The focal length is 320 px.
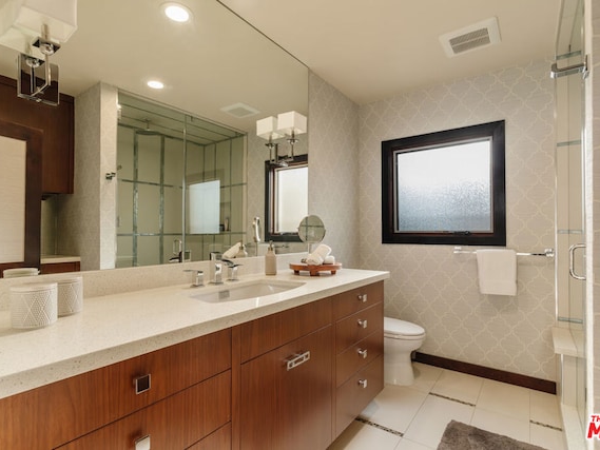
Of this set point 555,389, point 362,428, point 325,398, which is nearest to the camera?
point 325,398

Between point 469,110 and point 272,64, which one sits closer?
point 272,64

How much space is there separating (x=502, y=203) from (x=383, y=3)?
1.65m

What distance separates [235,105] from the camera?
1.95m

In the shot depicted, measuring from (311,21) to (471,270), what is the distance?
84.4 inches

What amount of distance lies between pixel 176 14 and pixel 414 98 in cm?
206

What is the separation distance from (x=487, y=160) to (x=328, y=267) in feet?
5.29

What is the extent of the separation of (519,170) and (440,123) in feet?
2.34

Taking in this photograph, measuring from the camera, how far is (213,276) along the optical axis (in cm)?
170

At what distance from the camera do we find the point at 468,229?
2.61 meters

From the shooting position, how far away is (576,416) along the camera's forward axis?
172 centimetres

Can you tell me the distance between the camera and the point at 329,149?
269 cm

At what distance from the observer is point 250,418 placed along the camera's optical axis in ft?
3.62

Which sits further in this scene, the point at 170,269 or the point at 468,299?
the point at 468,299

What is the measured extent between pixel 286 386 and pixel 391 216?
2038 millimetres

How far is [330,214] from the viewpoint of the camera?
8.82ft

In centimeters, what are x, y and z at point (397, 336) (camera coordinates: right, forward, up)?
(71, 232, -82)

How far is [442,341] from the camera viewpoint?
8.73 feet

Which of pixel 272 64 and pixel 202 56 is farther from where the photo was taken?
pixel 272 64

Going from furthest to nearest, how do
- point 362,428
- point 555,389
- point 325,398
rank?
point 555,389 → point 362,428 → point 325,398

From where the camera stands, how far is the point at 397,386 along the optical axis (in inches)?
93.5

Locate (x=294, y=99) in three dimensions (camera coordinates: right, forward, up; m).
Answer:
(-0.04, 2.33, 0.92)

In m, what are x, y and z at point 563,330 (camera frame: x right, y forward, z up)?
(1.74, 2.10, -0.69)
